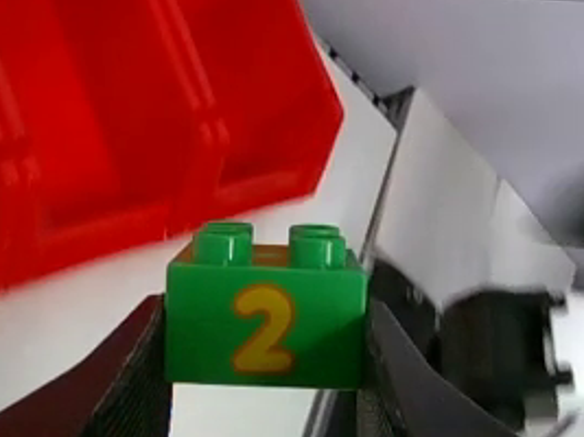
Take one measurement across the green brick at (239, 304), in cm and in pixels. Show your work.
True size ~ 3.2 cm
Opposite edges: (167, 302), (364, 308)
Size in the image = sqrt((364 - 167)**2 + (308 - 302)**2) = 197 px
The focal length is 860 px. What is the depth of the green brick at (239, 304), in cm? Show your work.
Distance from the camera = focal length * true size / size in the image = 860 * 3.2 / 197 = 14.0 cm
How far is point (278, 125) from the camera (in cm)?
57.4
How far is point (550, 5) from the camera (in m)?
0.667
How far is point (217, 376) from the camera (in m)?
0.139
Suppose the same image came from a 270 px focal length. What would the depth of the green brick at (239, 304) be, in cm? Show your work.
Distance from the camera = focal length * true size / size in the image = 270 * 3.2 / 197 = 4.4 cm
